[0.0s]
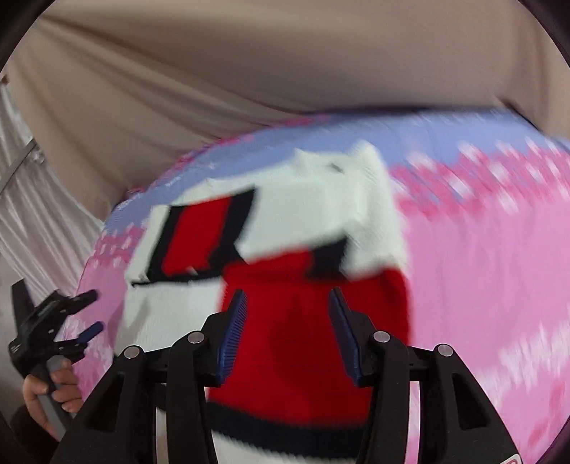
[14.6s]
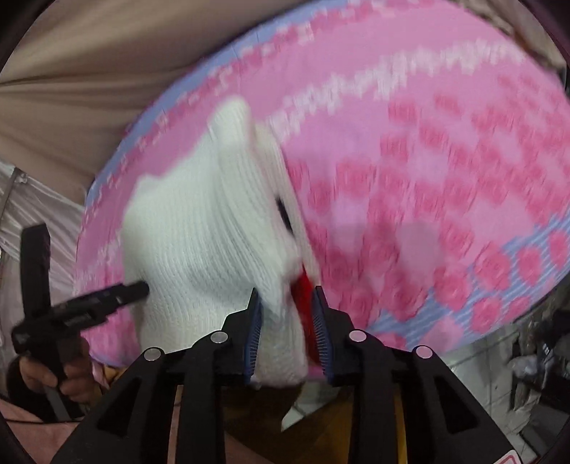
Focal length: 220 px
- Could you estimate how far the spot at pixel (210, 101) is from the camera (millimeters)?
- Approximately 377 mm.
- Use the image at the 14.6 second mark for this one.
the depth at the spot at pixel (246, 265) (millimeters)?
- Approximately 141 mm.
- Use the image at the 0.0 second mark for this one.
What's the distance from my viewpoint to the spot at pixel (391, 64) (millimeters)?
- Close to 284 mm.
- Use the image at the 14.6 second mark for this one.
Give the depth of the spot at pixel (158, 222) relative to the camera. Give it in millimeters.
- I'd estimate 202 mm.
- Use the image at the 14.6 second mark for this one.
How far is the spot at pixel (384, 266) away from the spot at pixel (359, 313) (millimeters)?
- I'd say 41 mm.
